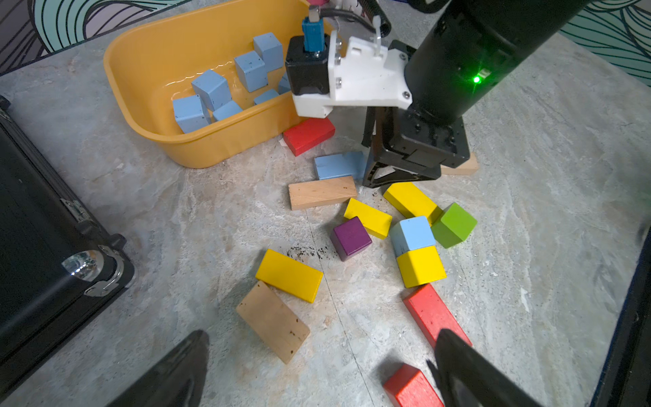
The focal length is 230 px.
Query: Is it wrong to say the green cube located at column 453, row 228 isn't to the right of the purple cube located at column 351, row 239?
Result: yes
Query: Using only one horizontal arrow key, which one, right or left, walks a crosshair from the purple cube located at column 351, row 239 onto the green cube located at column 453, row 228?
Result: right
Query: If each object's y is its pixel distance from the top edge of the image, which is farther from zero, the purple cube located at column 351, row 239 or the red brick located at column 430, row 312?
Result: the red brick
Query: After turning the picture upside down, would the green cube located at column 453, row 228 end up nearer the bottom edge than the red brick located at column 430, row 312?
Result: yes
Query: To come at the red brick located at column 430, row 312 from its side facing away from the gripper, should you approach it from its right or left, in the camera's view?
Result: right
